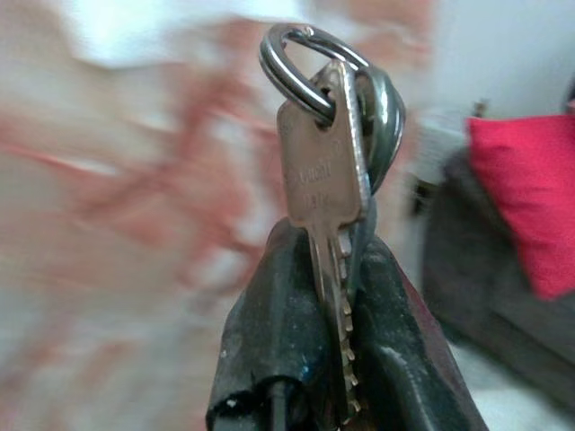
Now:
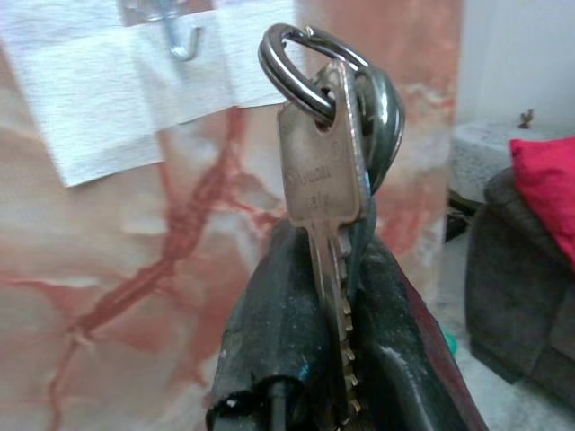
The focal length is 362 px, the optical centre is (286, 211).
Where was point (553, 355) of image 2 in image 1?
[495, 318]
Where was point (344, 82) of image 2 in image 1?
moved
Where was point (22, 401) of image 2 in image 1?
out of view
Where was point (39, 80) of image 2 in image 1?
out of view
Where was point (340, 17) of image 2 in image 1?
out of view
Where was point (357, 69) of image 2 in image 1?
on the gripper
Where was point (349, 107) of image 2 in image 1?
moved
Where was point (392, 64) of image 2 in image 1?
out of view
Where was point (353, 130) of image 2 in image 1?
moved
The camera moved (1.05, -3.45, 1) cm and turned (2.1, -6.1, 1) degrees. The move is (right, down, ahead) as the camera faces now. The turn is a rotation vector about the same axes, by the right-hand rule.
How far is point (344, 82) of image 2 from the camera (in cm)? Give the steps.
In image 1: it moved, so can't triangulate
Depth: about 6.4 cm
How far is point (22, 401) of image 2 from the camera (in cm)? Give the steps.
In image 1: out of view, so can't triangulate
Depth: about 11.9 cm
